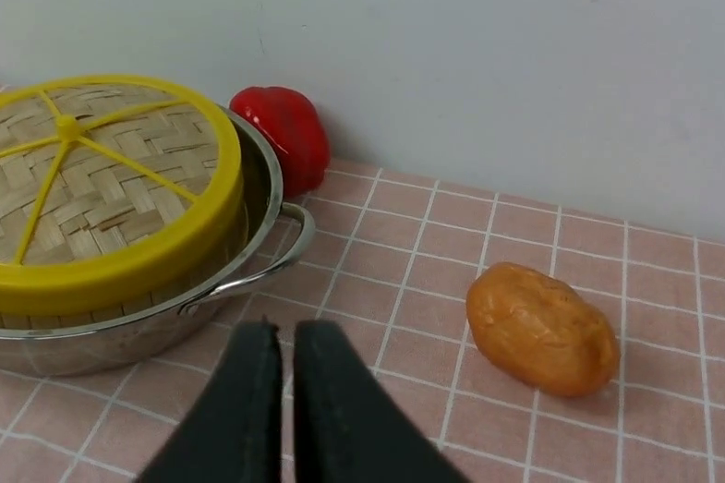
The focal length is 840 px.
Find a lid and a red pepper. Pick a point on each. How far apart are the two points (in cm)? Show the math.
Lid: at (71, 195), depth ≈ 52.5 cm
Red pepper: at (276, 110), depth ≈ 66.8 cm
Difference across the image ≈ 14.6 cm
Depth difference = 66.8 − 52.5 = 14.3 cm
Straight-line distance = √(difference across the image² + depth difference²) = √(14.6² + 14.3²) = 20.4 cm
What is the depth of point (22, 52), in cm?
82.7
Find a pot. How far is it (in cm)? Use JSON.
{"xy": [42, 352], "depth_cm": 48.6}
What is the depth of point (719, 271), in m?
0.597
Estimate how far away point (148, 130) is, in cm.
57.6
